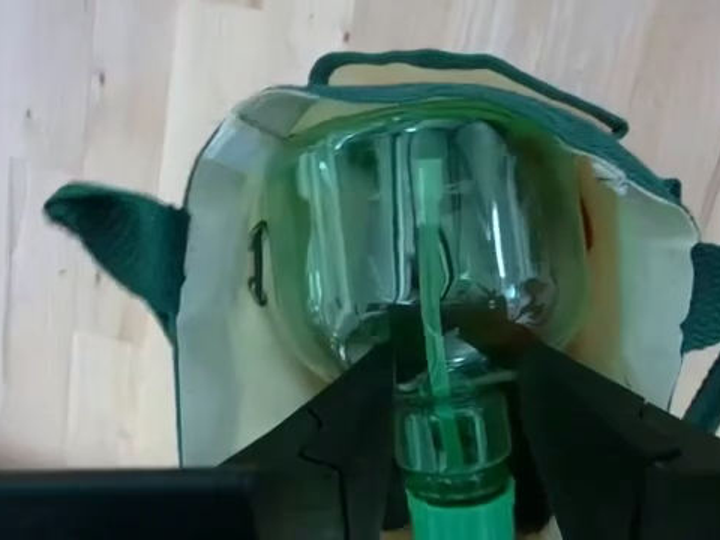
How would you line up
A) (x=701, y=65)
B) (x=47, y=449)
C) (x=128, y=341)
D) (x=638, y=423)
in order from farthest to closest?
(x=47, y=449)
(x=128, y=341)
(x=701, y=65)
(x=638, y=423)

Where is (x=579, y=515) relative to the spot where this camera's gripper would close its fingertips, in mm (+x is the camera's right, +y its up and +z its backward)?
(14, -19, 34)

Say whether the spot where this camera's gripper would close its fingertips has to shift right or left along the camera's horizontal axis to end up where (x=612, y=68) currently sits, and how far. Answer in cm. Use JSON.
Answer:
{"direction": "right", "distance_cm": 8.8}

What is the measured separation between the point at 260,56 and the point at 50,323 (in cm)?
20.2

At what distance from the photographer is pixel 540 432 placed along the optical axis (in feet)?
0.290

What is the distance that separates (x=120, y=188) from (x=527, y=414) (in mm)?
246

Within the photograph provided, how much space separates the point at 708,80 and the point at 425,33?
0.123m

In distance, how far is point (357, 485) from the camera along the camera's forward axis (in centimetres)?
6.7

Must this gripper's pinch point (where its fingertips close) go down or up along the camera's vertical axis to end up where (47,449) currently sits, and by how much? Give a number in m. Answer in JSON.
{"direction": "down", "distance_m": 0.096}

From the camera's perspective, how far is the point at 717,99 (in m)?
0.192

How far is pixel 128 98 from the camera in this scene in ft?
0.834

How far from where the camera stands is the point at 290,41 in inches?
8.99

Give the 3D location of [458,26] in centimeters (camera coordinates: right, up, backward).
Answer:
(4.3, 10.7, -20.9)

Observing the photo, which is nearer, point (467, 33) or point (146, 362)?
point (467, 33)

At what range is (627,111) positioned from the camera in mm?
202

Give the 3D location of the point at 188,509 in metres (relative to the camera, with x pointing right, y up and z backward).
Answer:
(-0.013, -0.018, -0.037)

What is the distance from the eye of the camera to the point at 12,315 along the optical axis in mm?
308

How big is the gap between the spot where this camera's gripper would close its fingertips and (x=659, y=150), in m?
0.164

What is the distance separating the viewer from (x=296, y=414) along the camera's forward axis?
0.240ft

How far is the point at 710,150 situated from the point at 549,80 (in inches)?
3.03

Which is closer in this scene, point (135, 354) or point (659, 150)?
point (659, 150)

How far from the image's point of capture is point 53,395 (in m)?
0.318

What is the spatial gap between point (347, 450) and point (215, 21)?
0.756 ft

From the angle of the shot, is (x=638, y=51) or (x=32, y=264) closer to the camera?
(x=638, y=51)

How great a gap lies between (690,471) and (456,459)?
0.153 feet

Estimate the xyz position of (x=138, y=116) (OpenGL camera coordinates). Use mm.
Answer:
(-110, 77, -256)

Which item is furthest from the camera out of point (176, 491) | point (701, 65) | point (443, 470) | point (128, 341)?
point (128, 341)
